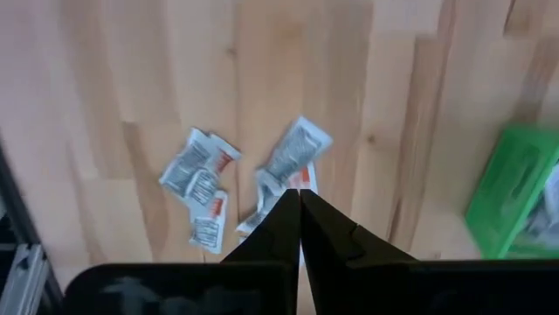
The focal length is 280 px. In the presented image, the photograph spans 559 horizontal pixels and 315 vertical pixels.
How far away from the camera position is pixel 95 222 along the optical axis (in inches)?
9.66

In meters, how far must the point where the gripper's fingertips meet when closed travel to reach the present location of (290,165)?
0.116

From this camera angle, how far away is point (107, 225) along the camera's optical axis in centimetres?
24.7

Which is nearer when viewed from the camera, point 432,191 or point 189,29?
point 189,29

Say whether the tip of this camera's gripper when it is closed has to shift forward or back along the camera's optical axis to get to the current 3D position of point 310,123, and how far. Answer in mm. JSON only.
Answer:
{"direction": "forward", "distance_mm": 103}

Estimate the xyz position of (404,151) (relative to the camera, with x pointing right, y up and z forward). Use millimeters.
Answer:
(99, 4, 220)

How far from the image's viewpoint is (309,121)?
21.1 centimetres

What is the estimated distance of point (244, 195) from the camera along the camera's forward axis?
0.235 metres

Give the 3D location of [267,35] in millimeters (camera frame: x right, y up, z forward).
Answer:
(-7, 80, 189)

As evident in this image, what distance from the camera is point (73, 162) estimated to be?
0.224 m

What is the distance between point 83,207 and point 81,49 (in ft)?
0.424

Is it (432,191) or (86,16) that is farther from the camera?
(432,191)

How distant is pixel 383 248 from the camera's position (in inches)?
2.53

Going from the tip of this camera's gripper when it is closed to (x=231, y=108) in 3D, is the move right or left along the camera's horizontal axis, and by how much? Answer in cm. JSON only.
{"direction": "left", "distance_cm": 4.4}

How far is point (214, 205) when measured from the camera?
0.235 m

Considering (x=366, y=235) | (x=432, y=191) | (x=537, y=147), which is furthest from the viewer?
(x=432, y=191)

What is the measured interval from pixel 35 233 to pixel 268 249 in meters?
0.287

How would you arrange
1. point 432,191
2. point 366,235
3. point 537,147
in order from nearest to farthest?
point 366,235, point 537,147, point 432,191

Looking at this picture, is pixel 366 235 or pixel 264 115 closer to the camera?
pixel 366 235

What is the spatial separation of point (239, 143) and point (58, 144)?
0.141 meters

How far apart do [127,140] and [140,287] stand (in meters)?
0.210

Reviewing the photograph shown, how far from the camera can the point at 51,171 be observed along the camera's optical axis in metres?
0.227

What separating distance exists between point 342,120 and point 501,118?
11.8 cm

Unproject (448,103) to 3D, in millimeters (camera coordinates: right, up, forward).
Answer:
(124, 39, 206)

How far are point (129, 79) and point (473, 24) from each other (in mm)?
237

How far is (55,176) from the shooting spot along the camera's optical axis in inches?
9.00

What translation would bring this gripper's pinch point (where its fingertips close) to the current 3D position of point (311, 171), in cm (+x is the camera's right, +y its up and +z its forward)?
(1.6, 0.7, 11.7)
